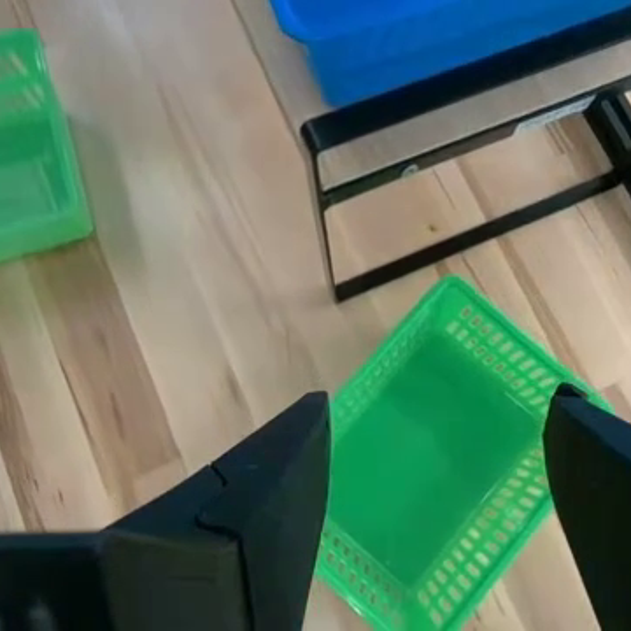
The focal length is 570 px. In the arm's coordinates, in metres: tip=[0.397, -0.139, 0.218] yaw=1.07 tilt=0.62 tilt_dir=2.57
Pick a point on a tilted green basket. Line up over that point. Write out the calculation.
Tilted green basket: at (428, 446)
Going straight down, the gripper lands at: (385, 450)
Gap right in the picture ~ 0.024 m
Gap up in the picture ~ 0.003 m
Picture right, in the arm's axes = (cos(yaw), sin(yaw)) = (cos(1.07), sin(1.07)) = (0.480, 0.877)
Picture up, in the arm's axes = (-sin(yaw), cos(yaw)) = (-0.877, 0.480)
Move = gap right * picture right + gap up * picture up = 0.024 * (0.480, 0.877) + 0.003 * (-0.877, 0.480) = (0.009, 0.022) m
Target = tip + move = (0.397, -0.139) + (0.009, 0.022) = (0.406, -0.117) m
Length of the move = sqrt(0.009**2 + 0.022**2) = 0.024 m
Lined up before the move (within 0.02 m)? 0.024 >= 0.02, so no
